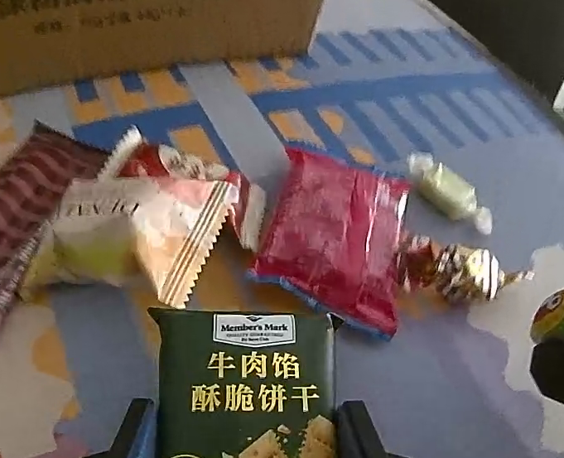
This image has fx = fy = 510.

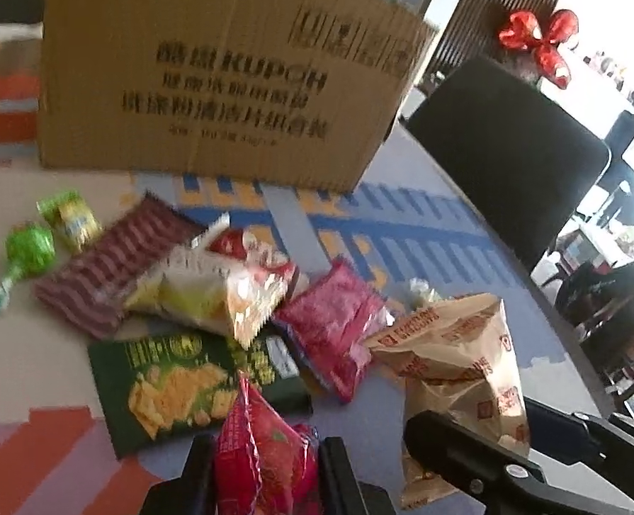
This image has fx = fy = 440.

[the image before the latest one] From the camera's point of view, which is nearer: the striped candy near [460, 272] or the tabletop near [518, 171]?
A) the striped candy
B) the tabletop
A
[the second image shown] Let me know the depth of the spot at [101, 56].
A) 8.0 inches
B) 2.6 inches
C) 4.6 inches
A
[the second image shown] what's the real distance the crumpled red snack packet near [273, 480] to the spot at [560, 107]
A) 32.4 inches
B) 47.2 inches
A
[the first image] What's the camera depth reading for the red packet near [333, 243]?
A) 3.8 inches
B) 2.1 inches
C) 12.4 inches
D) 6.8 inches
D
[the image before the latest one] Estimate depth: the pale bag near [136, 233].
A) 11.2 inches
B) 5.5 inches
B
